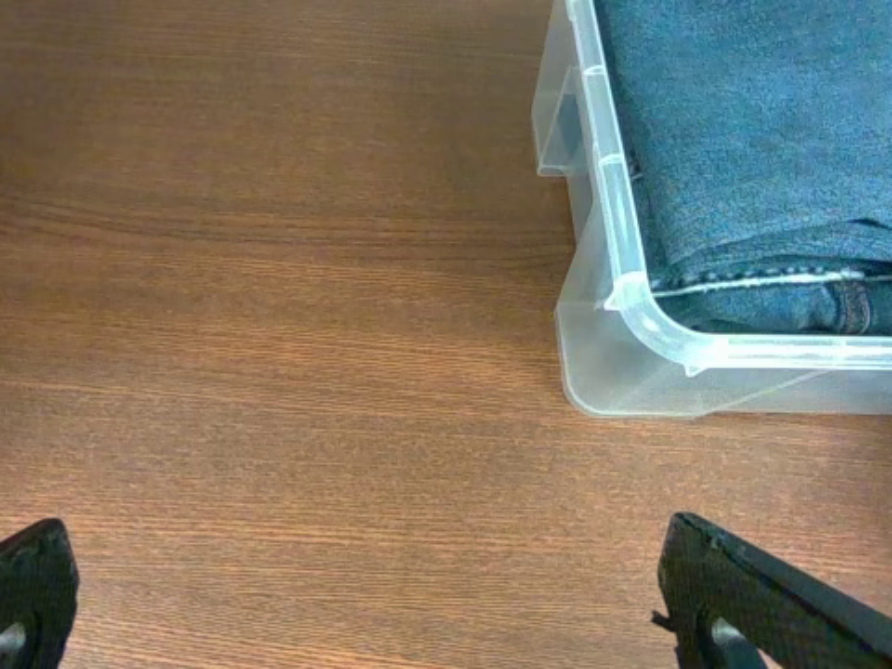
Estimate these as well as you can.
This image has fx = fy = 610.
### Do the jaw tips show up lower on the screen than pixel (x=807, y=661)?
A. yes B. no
B

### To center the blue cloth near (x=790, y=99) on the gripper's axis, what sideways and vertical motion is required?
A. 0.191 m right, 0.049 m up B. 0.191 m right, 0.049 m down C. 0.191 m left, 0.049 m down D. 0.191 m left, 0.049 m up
A

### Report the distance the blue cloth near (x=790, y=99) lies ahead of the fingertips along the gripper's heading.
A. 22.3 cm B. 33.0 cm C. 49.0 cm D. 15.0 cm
A

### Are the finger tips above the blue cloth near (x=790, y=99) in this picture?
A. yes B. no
B

